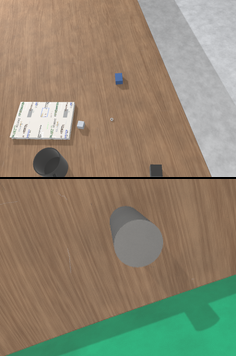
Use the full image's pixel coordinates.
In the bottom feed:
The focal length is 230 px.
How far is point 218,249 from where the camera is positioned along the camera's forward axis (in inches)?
9.10

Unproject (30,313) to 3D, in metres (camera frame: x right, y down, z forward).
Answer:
(-0.096, 0.045, 0.240)

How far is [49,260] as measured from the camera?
0.223m

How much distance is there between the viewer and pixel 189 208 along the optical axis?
8.45 inches

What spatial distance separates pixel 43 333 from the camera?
0.250 m

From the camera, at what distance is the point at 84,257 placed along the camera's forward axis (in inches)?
8.86

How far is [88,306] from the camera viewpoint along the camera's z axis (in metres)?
0.243

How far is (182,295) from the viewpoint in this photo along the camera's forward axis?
1.049 feet

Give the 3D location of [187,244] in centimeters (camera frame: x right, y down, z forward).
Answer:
(6.9, -2.4, 22.8)

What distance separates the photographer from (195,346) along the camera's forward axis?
8.77 inches

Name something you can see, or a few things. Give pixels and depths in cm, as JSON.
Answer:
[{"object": "cylinder", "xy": [134, 237], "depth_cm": 13.4}]
